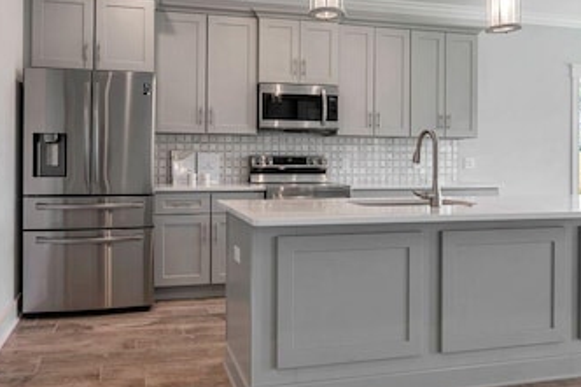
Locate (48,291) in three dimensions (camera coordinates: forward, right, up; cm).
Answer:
(358, -174, -69)

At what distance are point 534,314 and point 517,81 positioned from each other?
3635mm

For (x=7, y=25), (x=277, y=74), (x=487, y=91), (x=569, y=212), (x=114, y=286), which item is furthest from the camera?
(x=487, y=91)

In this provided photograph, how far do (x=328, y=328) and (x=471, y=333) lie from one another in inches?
29.6

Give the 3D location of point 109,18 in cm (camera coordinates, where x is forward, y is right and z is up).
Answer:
(387, -144, 139)

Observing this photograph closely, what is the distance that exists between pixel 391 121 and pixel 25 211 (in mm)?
3279

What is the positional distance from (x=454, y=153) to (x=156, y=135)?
10.1ft

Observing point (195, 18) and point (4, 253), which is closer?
point (4, 253)

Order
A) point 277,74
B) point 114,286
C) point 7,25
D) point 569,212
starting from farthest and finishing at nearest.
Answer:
point 277,74 > point 114,286 > point 7,25 > point 569,212

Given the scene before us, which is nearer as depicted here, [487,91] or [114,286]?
[114,286]

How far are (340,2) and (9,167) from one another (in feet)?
8.01

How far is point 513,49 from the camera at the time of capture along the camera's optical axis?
18.3 feet

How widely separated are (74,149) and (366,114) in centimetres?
265

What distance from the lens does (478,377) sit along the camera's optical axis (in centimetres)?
263

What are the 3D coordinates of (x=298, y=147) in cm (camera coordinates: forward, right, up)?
(496, 6, 45)

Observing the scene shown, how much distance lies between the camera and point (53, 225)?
3.56m

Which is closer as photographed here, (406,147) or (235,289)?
(235,289)

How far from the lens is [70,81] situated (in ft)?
11.5

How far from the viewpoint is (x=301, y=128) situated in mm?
4618

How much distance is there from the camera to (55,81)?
11.4 feet

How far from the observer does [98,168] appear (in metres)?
3.63

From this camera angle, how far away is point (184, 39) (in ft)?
14.1

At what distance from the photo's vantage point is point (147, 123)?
376cm
